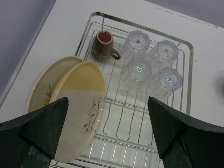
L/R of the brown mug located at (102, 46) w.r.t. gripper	Left
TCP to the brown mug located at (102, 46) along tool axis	0.230 m
